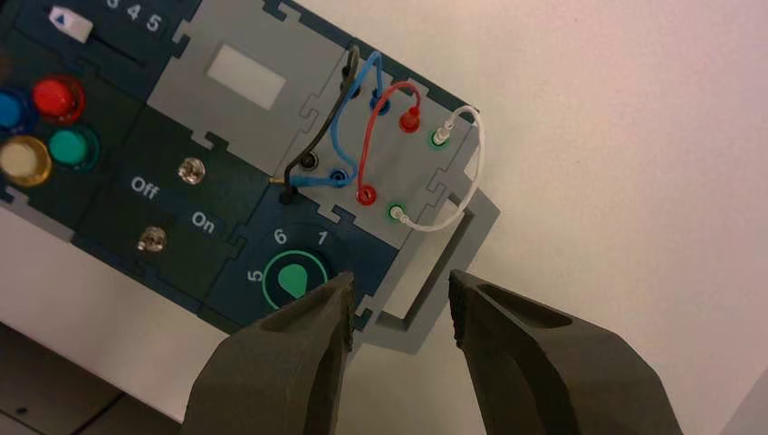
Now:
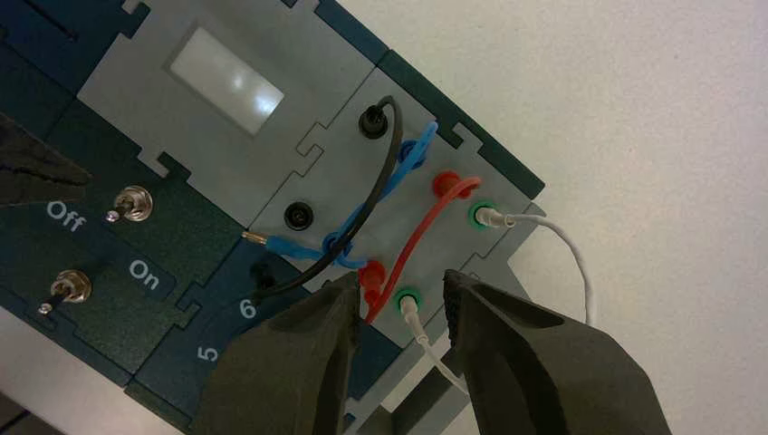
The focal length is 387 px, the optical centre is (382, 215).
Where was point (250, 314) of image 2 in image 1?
[282, 240]
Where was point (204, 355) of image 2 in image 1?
[252, 277]
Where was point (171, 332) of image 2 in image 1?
[226, 263]
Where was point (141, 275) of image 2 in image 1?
[201, 222]
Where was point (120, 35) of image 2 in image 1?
[172, 58]
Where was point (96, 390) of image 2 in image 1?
[164, 359]
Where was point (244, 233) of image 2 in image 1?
[271, 179]
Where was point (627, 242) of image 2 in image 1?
[573, 167]
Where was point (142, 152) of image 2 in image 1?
[194, 134]
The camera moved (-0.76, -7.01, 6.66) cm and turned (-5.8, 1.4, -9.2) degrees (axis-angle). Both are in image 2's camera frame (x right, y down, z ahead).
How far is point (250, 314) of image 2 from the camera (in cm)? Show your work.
Same point in image 1: (282, 240)
Lens distortion: small
Corrected for the turn = (282, 240) rotated by (5.8, -1.4, 9.2) degrees = (272, 184)
Disparity in y = 184 − 314 = -130 px
Pixels from centre = 184 − 215 = -31 px
Depth = (focal length × move down − pixels from centre × move ahead) ÷ disparity = (387 × (-7.01) − (-31) × 6.66) ÷ (-130) = (-2712.87 − (-206.46)) ÷ (-130) = -2506.41 ÷ (-130) = 19.3 cm
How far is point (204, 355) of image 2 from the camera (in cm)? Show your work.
Same point in image 1: (252, 277)
Lens distortion: small
Corrected for the turn = (252, 277) rotated by (5.8, -1.4, 9.2) degrees = (237, 216)
Disparity in y = 216 − 355 = -139 px
Pixels from centre = 216 − 215 = 1 px
Depth = (focal length × move down − pixels from centre × move ahead) ÷ disparity = (387 × (-7.01) − 1 × 6.66) ÷ (-139) = (-2712.87 − 6.66) ÷ (-139) = -2719.53 ÷ (-139) = 19.6 cm
